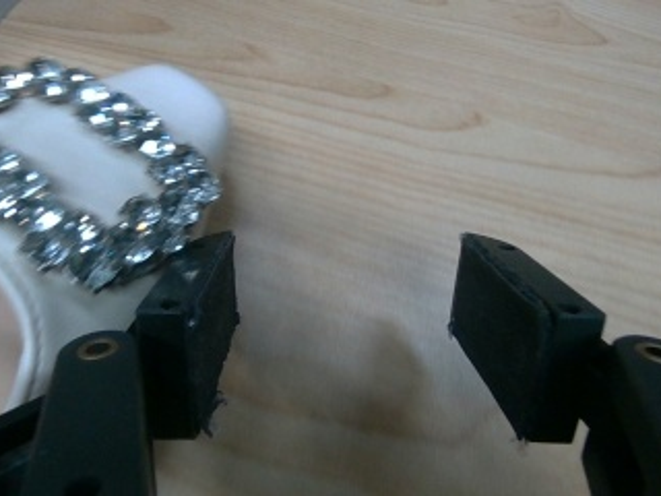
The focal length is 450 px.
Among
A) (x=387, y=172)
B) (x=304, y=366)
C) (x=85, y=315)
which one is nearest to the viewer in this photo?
(x=85, y=315)

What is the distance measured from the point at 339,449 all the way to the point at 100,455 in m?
0.072

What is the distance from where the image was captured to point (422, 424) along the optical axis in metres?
0.113

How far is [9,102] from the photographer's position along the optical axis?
9.2 cm

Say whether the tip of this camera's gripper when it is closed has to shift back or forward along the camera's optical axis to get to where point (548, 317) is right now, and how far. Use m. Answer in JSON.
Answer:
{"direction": "back", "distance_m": 0.042}

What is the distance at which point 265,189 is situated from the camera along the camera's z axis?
0.136 m

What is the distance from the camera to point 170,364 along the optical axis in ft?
0.214

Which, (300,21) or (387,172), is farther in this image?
(300,21)

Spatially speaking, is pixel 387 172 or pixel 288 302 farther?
pixel 387 172

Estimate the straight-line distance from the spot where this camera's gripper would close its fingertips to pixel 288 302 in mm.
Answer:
17

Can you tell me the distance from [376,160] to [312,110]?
2.8cm

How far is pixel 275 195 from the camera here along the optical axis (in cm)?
13.5

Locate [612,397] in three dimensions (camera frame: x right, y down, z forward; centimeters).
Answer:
(4.0, 2.1, 6.6)

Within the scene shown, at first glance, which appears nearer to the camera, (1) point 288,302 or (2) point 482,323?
(2) point 482,323

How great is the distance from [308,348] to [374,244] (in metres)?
0.037

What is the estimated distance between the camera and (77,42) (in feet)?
0.491

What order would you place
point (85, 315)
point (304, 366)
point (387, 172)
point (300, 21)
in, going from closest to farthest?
point (85, 315), point (304, 366), point (387, 172), point (300, 21)

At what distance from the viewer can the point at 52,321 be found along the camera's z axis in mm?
67

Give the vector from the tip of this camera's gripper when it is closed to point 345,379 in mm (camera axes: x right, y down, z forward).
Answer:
(3, 27, 2)

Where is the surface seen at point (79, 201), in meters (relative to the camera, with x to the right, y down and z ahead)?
(-0.050, -0.009, 0.087)

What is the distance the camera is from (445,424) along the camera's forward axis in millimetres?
114

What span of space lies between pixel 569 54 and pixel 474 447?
0.514 ft

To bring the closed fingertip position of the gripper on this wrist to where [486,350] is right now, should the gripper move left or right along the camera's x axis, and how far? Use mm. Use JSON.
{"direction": "right", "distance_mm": 28}

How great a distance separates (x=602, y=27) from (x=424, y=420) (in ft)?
0.596

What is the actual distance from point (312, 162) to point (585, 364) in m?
0.096

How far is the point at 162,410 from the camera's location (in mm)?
67

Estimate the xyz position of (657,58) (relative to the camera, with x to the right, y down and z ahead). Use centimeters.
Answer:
(13.2, -7.7, 19.0)
